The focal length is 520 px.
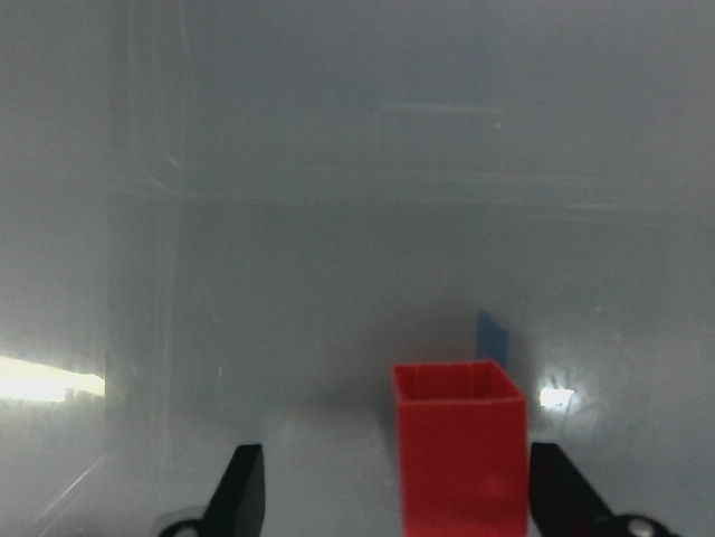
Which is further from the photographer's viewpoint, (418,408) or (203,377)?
(203,377)

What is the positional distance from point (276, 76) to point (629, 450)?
0.519 ft

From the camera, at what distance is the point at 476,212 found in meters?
0.155

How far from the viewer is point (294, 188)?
15.3cm

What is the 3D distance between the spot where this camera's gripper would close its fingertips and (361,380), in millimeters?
26

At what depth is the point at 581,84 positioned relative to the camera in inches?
5.93

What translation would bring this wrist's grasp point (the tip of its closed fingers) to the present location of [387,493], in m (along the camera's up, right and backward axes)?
(-0.013, -0.004, -0.004)

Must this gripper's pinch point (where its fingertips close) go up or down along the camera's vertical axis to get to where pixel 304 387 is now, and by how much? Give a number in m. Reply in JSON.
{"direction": "up", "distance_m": 0.021}

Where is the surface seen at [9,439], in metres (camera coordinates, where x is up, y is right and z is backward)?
(-0.054, -0.111, -0.161)

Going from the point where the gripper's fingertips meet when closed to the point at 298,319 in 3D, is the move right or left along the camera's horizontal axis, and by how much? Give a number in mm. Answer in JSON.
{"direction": "left", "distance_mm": 31}

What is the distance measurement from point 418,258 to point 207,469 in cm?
9.4

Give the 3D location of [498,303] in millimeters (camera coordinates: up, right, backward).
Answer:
(-11, 42, -158)

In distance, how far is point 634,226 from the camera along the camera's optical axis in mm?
155

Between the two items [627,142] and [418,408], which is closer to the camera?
[418,408]

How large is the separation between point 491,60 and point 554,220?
5.0 cm

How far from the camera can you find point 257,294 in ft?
0.514

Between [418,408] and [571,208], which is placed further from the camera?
[571,208]

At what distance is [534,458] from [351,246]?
7.9 centimetres

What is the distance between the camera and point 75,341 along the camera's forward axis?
158 millimetres

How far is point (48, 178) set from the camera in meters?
0.152

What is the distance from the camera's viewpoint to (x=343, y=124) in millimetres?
151

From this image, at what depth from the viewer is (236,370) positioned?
0.523ft

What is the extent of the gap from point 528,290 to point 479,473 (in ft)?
0.188

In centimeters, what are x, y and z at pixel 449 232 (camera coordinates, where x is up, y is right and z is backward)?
(1.1, 2.6, -15.5)

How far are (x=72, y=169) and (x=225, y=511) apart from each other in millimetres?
107
